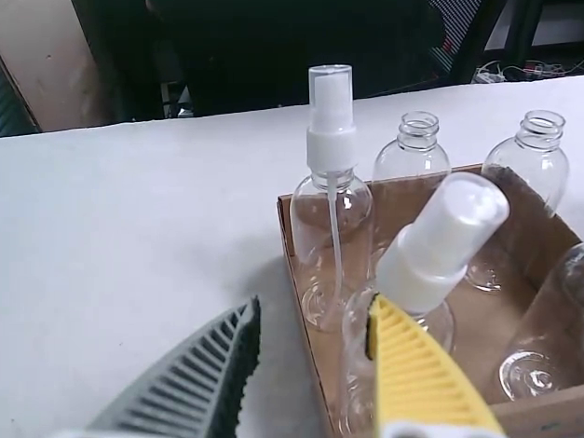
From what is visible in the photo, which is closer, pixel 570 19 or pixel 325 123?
pixel 325 123

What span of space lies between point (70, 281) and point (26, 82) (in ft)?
3.085

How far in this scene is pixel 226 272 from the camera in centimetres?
30.5

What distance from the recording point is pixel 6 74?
3.116 ft

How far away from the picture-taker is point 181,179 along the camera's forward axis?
396mm

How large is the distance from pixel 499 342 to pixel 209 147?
0.317 m

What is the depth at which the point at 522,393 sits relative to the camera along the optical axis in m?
0.212

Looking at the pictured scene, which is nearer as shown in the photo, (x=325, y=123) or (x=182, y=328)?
(x=325, y=123)

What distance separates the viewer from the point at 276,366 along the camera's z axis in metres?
0.248

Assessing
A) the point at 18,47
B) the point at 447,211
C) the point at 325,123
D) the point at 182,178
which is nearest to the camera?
the point at 447,211

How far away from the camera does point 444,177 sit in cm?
23.1

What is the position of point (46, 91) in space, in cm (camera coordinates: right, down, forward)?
(-63.5, -32.8, 109.0)

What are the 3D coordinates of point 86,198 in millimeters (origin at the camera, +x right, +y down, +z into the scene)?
(-186, -18, 382)

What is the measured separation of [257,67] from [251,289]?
16.63 inches

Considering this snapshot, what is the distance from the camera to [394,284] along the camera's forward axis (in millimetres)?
139

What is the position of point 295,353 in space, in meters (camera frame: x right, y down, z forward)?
(0.002, 0.081, 0.254)

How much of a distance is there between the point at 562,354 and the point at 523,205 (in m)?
0.083

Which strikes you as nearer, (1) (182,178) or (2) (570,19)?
(1) (182,178)

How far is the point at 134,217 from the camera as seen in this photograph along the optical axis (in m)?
0.358

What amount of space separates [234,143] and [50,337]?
0.247m

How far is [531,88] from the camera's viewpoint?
0.491 meters

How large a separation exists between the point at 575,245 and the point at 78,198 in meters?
0.383

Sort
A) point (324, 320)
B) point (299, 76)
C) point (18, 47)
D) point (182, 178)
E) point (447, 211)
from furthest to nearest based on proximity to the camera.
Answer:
point (18, 47) > point (299, 76) > point (182, 178) > point (324, 320) > point (447, 211)
